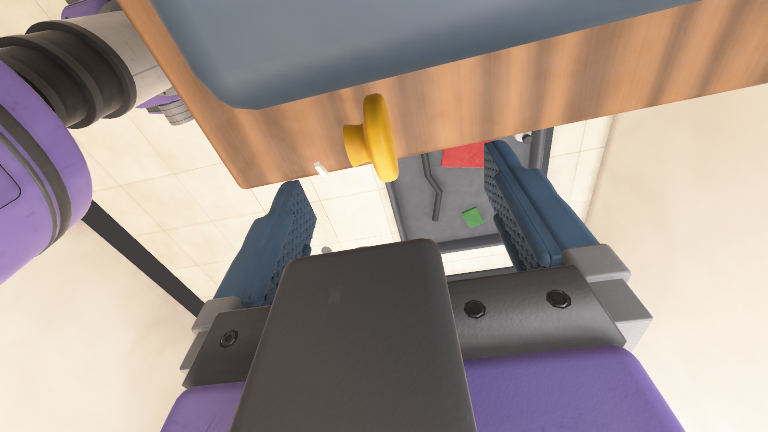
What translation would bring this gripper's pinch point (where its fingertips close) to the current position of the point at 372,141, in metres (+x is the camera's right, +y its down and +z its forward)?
(-0.011, -0.022, -0.003)

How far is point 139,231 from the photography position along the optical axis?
1.604m

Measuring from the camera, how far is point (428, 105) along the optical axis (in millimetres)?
277

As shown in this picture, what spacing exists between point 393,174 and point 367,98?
4.4 centimetres

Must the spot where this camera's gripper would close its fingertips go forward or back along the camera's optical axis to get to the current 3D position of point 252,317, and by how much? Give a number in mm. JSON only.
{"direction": "back", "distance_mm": 79}

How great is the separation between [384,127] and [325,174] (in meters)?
0.069

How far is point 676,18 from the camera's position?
23.2 centimetres

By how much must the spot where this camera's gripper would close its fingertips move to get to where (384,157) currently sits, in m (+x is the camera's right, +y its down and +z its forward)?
(-0.004, -0.014, 0.001)

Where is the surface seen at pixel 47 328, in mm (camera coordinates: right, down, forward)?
(-1536, 514, 1347)

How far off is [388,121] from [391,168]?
0.111ft

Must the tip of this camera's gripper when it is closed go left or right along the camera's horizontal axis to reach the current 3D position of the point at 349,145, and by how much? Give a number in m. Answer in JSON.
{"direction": "left", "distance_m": 0.024}

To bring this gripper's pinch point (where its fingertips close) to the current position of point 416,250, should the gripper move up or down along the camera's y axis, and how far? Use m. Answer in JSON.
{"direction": "down", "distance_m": 0.023}

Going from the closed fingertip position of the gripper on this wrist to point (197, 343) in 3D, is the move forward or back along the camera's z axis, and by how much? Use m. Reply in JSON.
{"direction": "back", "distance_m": 0.069}

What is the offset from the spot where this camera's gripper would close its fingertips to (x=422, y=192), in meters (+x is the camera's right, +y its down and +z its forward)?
(0.179, -0.095, 1.251)

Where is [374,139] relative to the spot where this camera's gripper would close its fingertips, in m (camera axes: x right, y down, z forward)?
(-0.010, -0.023, -0.003)

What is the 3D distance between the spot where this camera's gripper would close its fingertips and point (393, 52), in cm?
10.8

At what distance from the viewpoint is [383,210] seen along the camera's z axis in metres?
1.501

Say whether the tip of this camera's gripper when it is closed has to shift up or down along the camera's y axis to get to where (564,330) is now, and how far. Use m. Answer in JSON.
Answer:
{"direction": "down", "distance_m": 0.040}

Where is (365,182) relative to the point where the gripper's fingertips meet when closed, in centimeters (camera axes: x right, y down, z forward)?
(-9.2, -14.1, 123.5)

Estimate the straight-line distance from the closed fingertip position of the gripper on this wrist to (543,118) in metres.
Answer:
0.211
